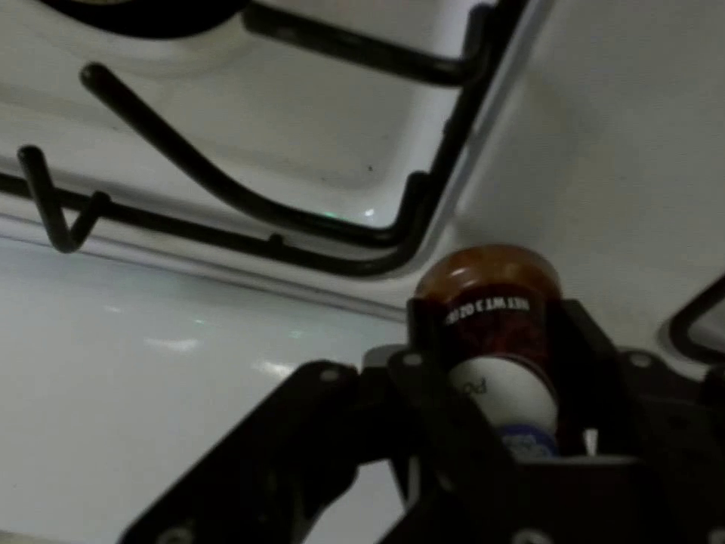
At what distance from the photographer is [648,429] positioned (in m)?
0.092

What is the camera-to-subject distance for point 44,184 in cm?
16.7

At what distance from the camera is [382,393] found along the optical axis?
12.1cm

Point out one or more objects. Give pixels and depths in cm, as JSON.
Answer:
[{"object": "jar", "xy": [495, 273], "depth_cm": 15.2}]

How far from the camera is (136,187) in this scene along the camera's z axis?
21.4 cm

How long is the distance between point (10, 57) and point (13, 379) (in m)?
0.113

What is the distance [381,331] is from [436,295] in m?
0.078

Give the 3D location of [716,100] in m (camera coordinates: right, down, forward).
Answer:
(0.090, -0.043, 0.137)

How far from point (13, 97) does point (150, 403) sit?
4.65 inches

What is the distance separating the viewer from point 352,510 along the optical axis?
209 mm

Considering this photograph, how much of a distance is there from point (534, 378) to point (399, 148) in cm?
9.1

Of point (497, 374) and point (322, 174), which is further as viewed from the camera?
point (322, 174)

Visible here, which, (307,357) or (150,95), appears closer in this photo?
(150,95)

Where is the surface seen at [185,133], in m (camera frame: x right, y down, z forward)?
(-0.062, -0.049, 0.197)

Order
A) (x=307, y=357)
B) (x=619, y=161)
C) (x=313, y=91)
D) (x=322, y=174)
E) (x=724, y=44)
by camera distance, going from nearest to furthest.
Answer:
(x=724, y=44) → (x=619, y=161) → (x=313, y=91) → (x=322, y=174) → (x=307, y=357)

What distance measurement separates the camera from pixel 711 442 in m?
0.089

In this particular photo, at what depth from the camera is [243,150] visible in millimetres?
199

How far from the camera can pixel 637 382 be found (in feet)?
0.369
